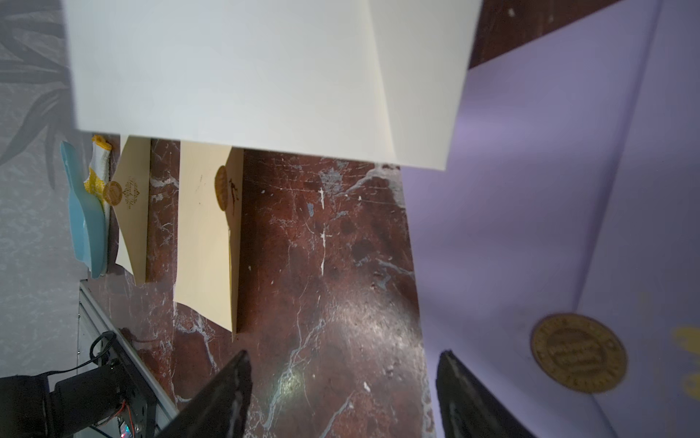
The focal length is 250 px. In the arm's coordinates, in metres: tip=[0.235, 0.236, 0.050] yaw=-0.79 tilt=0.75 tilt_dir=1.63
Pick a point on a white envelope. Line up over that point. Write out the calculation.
White envelope: pixel (295, 102)
Spot straight below the gripper: (390, 323)
Offset right in the picture ≈ 0.007 m (measured parallel to the ground, though from here the point appears left of the landing spot)
Offset up in the picture ≈ 0.079 m
Picture right, in the arm's axes = (cos(yaw), sin(yaw)) = (cos(-0.79), sin(-0.79)) = (0.704, -0.710)
Picture up, in the arm's axes = (-sin(yaw), cos(yaw)) = (0.710, 0.704)
Move = offset right · picture right + offset up · picture up = 0.007 · (0.704, -0.710) + 0.079 · (0.710, 0.704) = (0.061, 0.051) m
Target = tip + move = (0.235, 0.236) + (0.061, 0.051) = (0.296, 0.287) m
Distance to move = √(0.061² + 0.051²) = 0.080 m
Already lined up (within 0.02 m)? 0.080 ≥ 0.02, so no
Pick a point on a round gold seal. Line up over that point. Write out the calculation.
Round gold seal: pixel (579, 353)
Spot straight below the gripper: (390, 323)
Offset right in the picture ≈ 0.073 m
Offset up in the picture ≈ 0.007 m (measured parallel to the ground, though from here the point appears below the landing spot)
Picture right, in the arm's axes = (cos(yaw), sin(yaw)) = (cos(-0.79), sin(-0.79)) = (0.704, -0.710)
Picture up, in the arm's axes = (-sin(yaw), cos(yaw)) = (0.710, 0.704)
Move = offset right · picture right + offset up · picture up = 0.073 · (0.704, -0.710) + 0.007 · (0.710, 0.704) = (0.056, -0.047) m
Target = tip + move = (0.235, 0.236) + (0.056, -0.047) = (0.291, 0.189) m
Distance to move = √(0.056² + (-0.047)²) = 0.073 m
Already lined up (within 0.02 m)? 0.073 ≥ 0.02, so no
